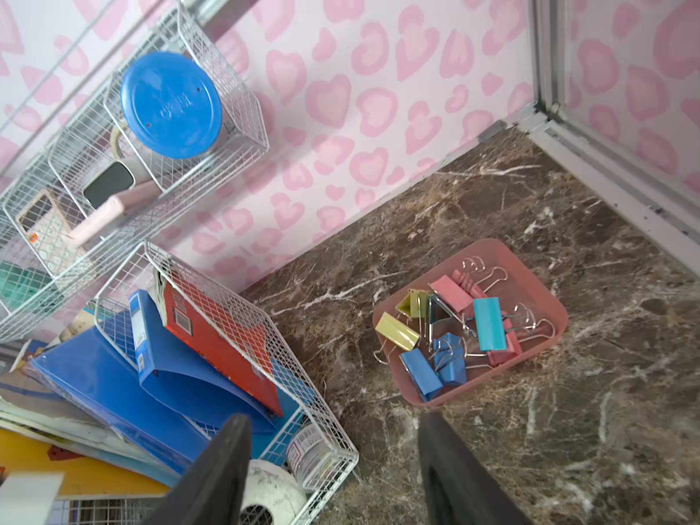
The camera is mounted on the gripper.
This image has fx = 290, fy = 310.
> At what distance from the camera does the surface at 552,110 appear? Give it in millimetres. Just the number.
502
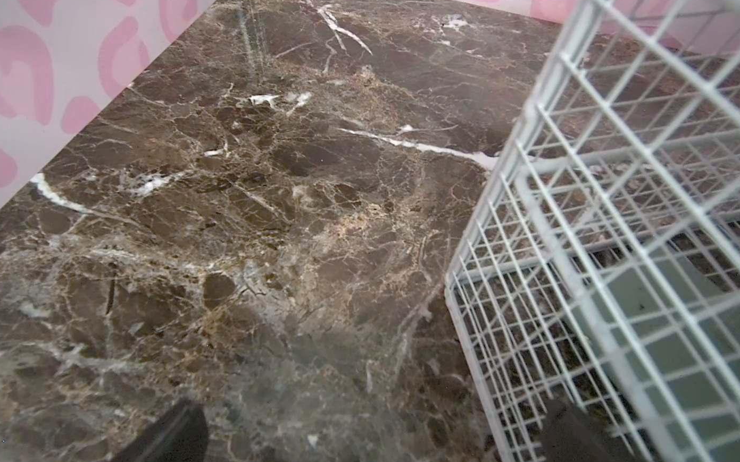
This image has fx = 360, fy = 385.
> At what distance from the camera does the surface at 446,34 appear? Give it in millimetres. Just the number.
317
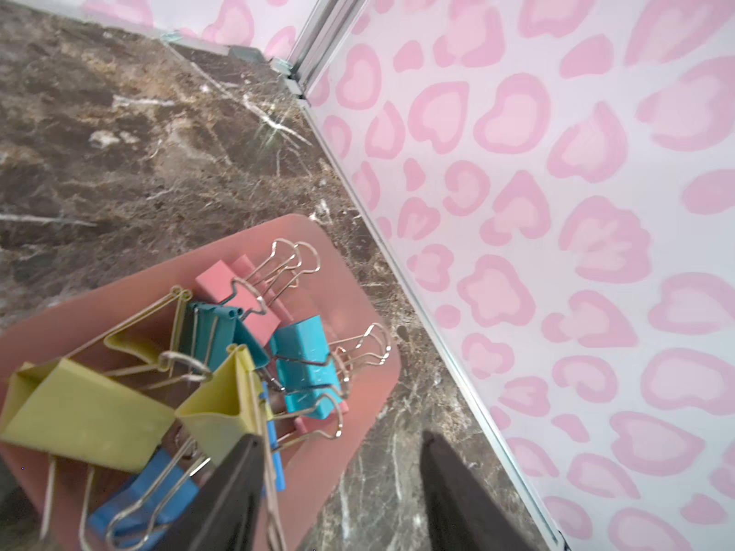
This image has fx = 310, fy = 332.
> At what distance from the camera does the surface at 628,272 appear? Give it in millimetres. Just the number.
324
